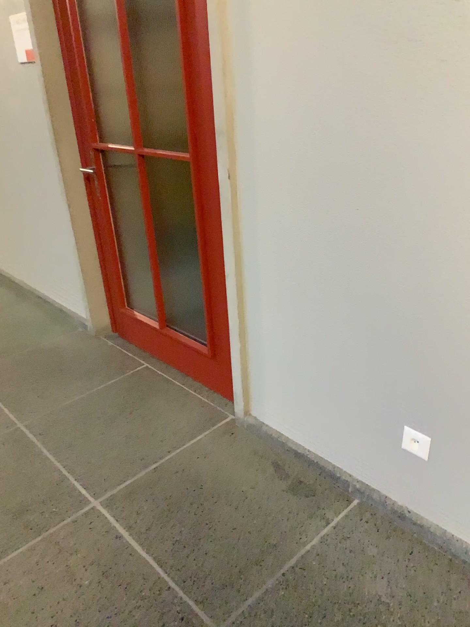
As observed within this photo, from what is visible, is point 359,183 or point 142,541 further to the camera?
point 142,541

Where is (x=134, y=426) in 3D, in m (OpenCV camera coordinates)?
(-0.44, 0.53, 2.31)

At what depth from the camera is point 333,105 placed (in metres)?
1.42

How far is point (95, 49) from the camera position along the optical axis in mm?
2350

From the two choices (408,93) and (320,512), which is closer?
(408,93)

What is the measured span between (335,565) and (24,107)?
2786mm

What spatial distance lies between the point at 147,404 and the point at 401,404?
1275mm

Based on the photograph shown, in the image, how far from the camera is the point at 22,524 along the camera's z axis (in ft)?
6.03

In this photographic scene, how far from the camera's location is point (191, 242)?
3.52 m

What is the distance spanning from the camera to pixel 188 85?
1865mm

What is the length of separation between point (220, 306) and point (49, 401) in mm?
997

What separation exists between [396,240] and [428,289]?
157mm

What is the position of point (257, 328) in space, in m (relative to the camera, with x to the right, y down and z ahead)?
(0.09, 0.08, 2.00)

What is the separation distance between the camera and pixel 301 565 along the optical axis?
162 centimetres

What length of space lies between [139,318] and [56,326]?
2.48 feet

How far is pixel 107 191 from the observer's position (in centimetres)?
279

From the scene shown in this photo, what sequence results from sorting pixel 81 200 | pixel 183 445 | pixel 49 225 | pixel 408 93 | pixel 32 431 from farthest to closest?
pixel 49 225, pixel 81 200, pixel 32 431, pixel 183 445, pixel 408 93

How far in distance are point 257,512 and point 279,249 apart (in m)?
0.92

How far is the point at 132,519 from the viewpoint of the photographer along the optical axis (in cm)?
183

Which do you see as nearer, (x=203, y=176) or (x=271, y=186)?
(x=271, y=186)

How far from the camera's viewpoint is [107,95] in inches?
96.7

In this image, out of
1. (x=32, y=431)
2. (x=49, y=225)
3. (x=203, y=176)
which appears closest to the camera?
(x=203, y=176)

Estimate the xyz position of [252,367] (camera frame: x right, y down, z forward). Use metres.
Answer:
(0.07, 0.24, 2.09)
